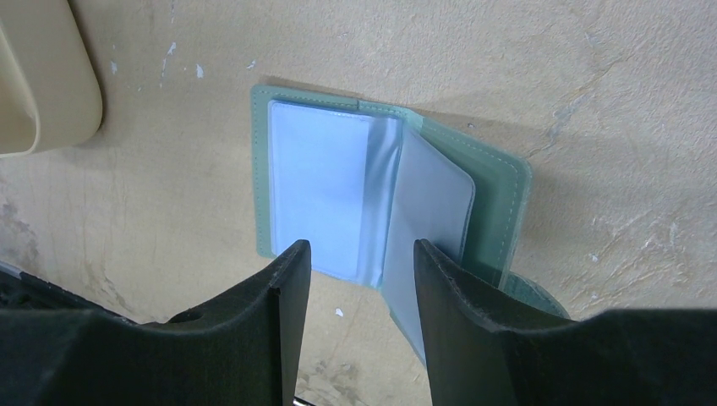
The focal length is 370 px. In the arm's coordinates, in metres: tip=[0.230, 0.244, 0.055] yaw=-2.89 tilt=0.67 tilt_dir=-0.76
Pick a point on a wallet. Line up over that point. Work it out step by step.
Wallet: at (374, 179)
Going straight down, the gripper lands at: (393, 215)
Offset right in the image ≈ -0.010 m
Offset up in the image ≈ 0.016 m
Image right, in the arm's axes = (cos(yaw), sin(yaw)) = (cos(-2.89), sin(-2.89)) = (-0.969, -0.249)
Image up, in the arm's axes = (-sin(yaw), cos(yaw)) = (0.249, -0.969)
Move = offset right * image right + offset up * image up = -0.010 * (-0.969, -0.249) + 0.016 * (0.249, -0.969) = (0.014, -0.013) m
Target = tip + move = (0.230, 0.244) + (0.014, -0.013) = (0.244, 0.231) m
Distance to move = sqrt(0.014^2 + (-0.013)^2) = 0.019 m
Lined up before the move (within 0.02 m)? 0.019 < 0.02, so yes
